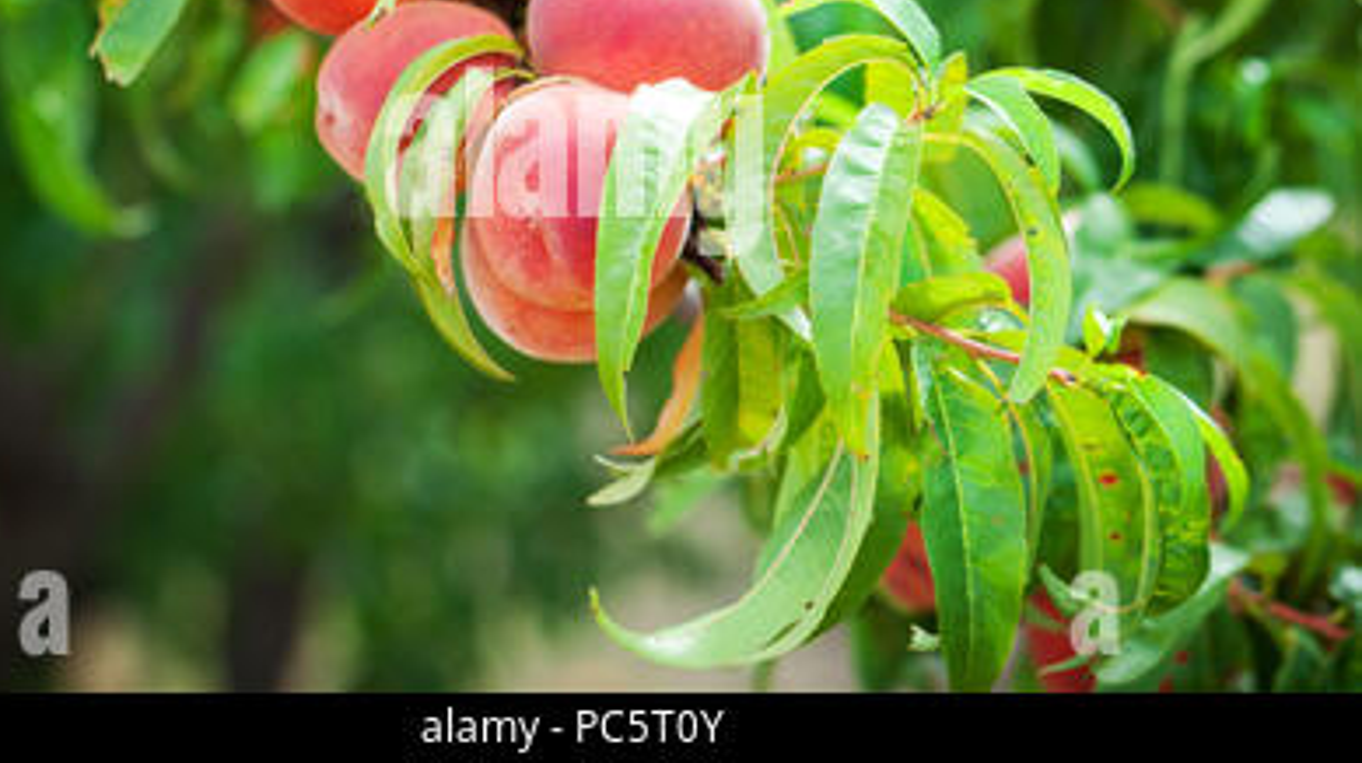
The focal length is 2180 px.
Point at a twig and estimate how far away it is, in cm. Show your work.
Pixel: (975, 344)
Endpoints: (894, 316), (1076, 379)
Size in pixels = √((1076 - 894)² + (379 - 316)²) = 193 px
Real size ≈ 5.6 cm
Depth = focal length × real size / size in pixels = 2180 × 5.6 / 193 = 63.3 cm
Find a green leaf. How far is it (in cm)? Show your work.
Pixel: (859, 257)
Endpoints: (845, 439), (880, 106)
Size in pixels = √((880 - 845)² + (439 - 106)²) = 335 px
Real size ≈ 9.0 cm
Depth = focal length × real size / size in pixels = 2180 × 9.0 / 335 = 58.6 cm
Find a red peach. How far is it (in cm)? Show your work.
Pixel: (645, 12)
Endpoints: (530, 8), (765, 15)
Size in pixels = √((765 - 530)² + (15 - 8)²) = 235 px
Real size ≈ 7.1 cm
Depth = focal length × real size / size in pixels = 2180 × 7.1 / 235 = 65.9 cm
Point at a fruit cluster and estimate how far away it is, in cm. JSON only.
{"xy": [568, 29], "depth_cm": 65.5}
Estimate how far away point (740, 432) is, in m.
0.655
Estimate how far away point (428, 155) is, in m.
0.627
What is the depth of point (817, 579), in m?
0.617
